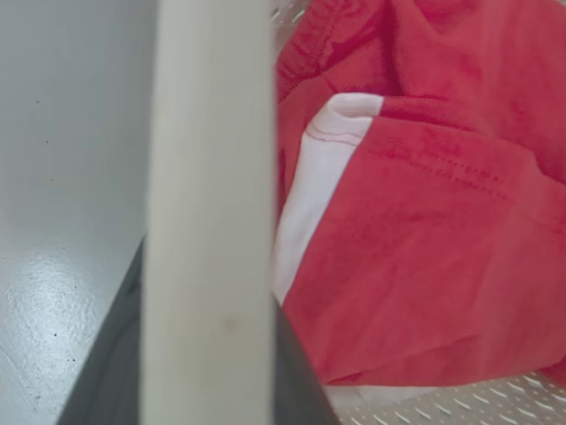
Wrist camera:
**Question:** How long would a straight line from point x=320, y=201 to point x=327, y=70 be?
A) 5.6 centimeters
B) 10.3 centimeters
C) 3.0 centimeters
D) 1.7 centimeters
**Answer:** A

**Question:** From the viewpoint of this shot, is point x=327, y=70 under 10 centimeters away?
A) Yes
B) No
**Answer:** B

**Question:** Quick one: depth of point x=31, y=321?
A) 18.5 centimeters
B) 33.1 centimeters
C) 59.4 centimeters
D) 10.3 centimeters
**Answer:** A

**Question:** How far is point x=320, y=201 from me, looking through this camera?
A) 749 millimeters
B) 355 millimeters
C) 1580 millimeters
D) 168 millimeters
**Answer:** D

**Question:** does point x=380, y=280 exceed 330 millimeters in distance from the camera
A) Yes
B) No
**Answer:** B

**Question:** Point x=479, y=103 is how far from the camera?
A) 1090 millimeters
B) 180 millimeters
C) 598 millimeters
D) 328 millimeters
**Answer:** B

